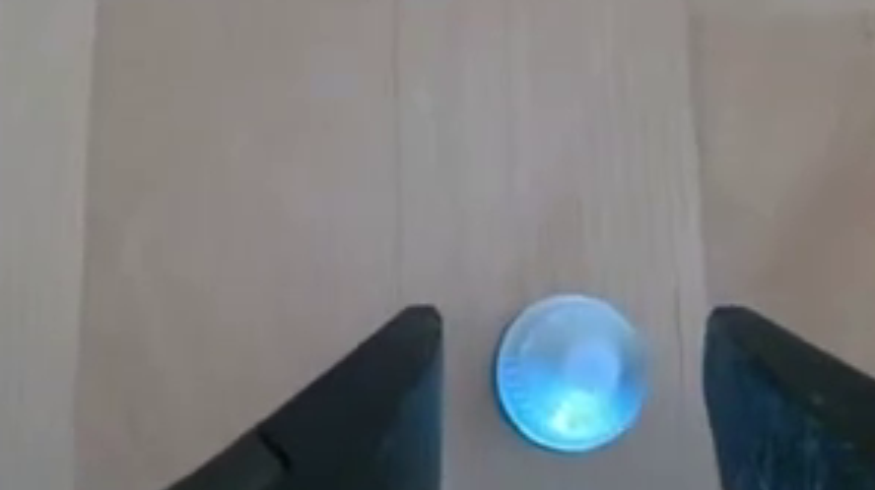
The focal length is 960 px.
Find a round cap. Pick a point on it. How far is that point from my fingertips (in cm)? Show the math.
Where the fingertips would meet: pixel (589, 365), depth ≈ 10.9 cm
Round cap: pixel (574, 373), depth ≈ 13.5 cm
Forward = object depth - fingertip depth = 13.5 - 10.9 = 2.6 cm
Right of the fingertips ≈ 0.1 cm
Down from the fingertips ≈ 0.6 cm
Total distance = sqrt(forward^2 + right^2 + down^2) = sqrt(2.6^2 + 0.1^2 + 0.6^2) = 2.7 cm
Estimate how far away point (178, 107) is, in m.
0.145
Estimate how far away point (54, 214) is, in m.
0.141
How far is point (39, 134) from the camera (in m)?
0.143
